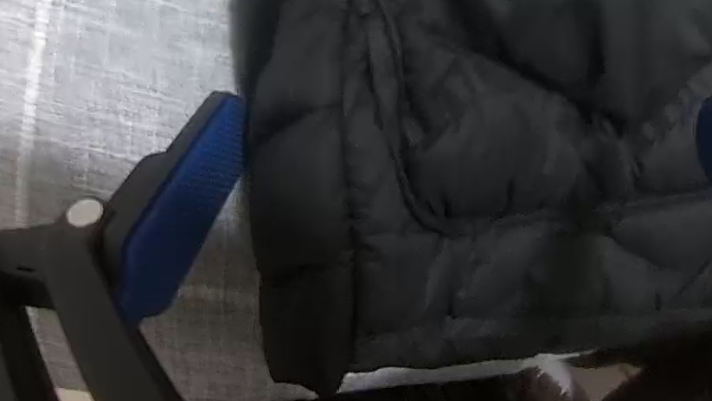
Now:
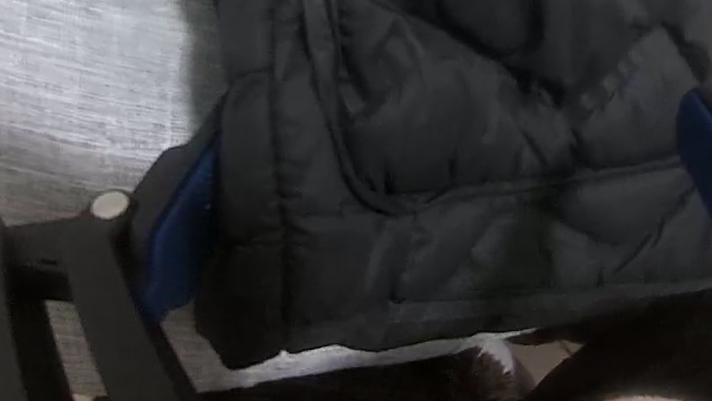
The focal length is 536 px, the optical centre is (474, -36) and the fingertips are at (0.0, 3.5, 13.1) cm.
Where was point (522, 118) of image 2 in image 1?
[584, 148]
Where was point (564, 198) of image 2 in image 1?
[624, 224]
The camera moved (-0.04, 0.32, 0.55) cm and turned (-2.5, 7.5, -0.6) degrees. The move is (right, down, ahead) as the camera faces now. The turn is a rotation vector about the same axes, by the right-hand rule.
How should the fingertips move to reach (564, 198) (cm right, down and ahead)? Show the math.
Same point in image 1: (624, 224)
Lens distortion: too large to triangulate
Depth ≈ 13.2 cm
Right of the camera ≈ 2.4 cm
Down from the camera ≈ 6.3 cm
Offset = (right, down, depth) - fingertips = (2.4, 6.3, 13.2) - (0.0, 3.5, 13.1) = (2.4, 2.8, 0.1) cm
Between the fingers? no
